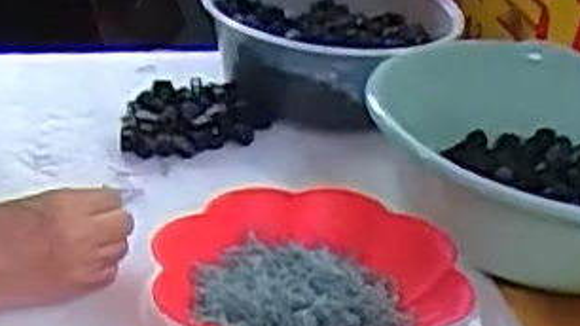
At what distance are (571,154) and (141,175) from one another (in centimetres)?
35.0

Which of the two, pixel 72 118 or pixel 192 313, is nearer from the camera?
pixel 192 313

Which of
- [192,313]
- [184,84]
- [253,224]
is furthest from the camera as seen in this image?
[184,84]

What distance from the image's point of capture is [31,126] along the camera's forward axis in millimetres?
941

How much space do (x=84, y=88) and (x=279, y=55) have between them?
0.18 metres

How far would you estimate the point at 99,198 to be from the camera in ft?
2.41

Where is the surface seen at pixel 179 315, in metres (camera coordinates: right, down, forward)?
(-0.069, 0.095, 0.674)

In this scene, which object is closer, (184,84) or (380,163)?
(380,163)

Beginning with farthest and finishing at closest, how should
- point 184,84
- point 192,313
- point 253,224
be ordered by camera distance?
1. point 184,84
2. point 253,224
3. point 192,313

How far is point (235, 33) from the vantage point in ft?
3.10

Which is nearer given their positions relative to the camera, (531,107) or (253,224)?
(253,224)

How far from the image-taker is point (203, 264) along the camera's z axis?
0.71 m

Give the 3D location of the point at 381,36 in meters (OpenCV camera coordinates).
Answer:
(0.088, -0.121, 1.043)

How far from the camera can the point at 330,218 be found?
0.77 metres

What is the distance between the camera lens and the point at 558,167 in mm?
875

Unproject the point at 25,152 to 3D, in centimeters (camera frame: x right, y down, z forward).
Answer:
(-21.4, -0.8, 89.1)

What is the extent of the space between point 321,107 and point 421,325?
0.29 metres

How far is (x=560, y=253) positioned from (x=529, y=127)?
0.23 m

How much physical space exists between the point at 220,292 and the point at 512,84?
0.36 metres

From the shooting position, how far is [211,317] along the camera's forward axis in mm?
668

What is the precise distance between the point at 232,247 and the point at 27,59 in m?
0.38

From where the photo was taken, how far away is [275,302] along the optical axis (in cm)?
67.9

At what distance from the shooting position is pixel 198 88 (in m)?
0.96
